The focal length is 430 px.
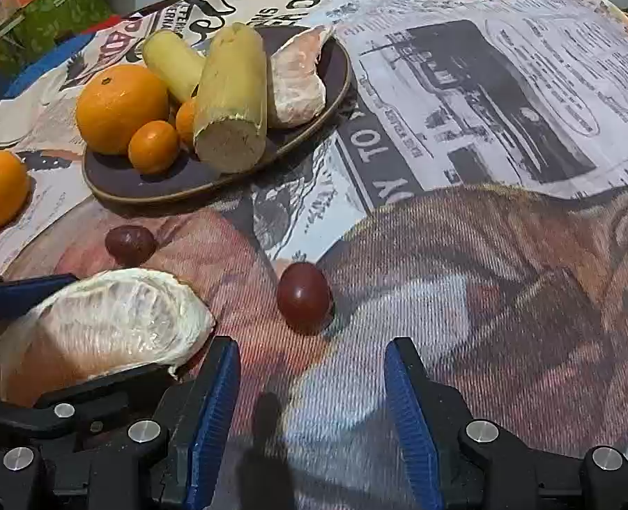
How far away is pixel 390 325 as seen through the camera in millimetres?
156

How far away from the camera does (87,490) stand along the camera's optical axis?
0.195ft

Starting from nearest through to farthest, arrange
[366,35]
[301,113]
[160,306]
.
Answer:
[160,306], [301,113], [366,35]

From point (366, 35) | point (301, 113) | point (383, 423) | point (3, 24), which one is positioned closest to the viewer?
point (383, 423)

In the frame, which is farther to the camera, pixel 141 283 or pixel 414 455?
pixel 141 283

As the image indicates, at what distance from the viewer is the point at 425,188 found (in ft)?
0.63

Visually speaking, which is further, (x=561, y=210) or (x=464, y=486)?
(x=561, y=210)

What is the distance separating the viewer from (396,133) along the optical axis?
0.723 feet

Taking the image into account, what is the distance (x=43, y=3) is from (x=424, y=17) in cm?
155.4

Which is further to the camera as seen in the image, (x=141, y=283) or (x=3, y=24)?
(x=3, y=24)

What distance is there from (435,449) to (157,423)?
0.180 ft

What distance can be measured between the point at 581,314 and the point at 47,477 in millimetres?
187

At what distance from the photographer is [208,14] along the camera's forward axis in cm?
47.7

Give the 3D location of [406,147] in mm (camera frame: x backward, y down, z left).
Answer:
(-212, -55, -47)

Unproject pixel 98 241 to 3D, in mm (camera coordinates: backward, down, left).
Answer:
(-223, -7, 122)

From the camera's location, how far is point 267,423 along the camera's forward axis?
136 mm

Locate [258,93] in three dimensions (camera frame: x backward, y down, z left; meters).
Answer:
(-0.203, -0.080, 0.028)

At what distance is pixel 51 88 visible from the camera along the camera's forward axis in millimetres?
416

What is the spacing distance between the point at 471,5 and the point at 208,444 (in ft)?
1.31

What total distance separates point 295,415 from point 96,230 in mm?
167

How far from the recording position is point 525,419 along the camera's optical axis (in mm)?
131

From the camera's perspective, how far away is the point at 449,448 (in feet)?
0.24

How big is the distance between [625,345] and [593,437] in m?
0.04
